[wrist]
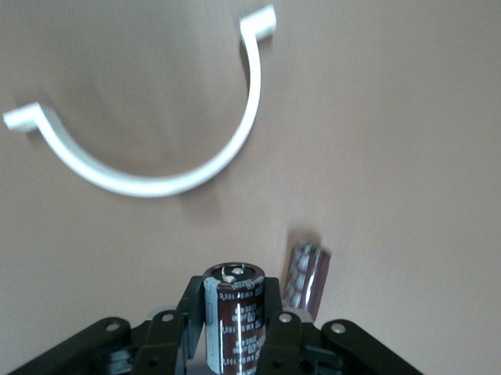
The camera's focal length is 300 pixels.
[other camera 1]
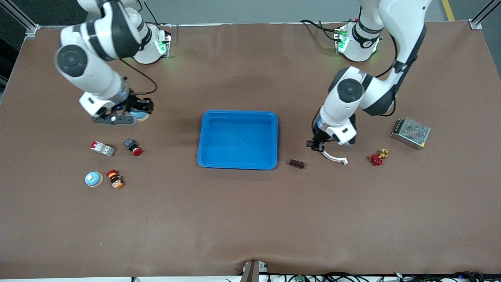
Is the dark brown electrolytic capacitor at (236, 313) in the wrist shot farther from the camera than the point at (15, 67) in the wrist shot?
No.
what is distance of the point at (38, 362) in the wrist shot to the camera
3.6 inches.
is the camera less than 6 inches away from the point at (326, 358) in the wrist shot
Yes.
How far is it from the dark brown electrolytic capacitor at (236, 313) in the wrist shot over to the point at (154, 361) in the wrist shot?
2.1 inches.
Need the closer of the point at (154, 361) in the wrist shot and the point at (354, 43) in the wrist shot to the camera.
The point at (154, 361) in the wrist shot.
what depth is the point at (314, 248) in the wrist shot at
9.7 inches.
